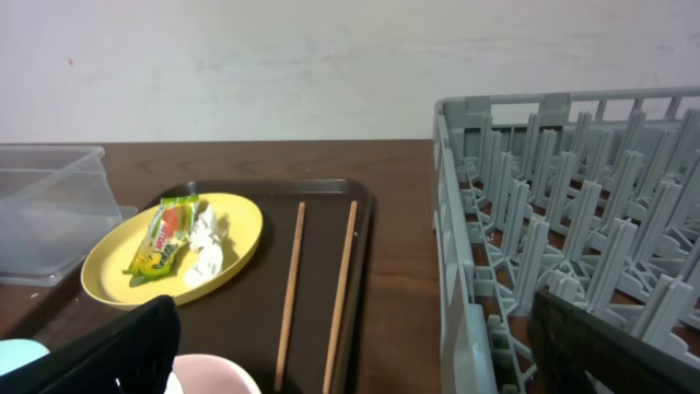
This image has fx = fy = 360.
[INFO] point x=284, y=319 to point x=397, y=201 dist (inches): 8.2
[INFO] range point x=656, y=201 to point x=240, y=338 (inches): 13.8
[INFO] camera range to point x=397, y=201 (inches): 17.4
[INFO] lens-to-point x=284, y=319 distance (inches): 11.7
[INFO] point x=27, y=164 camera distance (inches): 18.0
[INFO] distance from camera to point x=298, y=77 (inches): 23.0
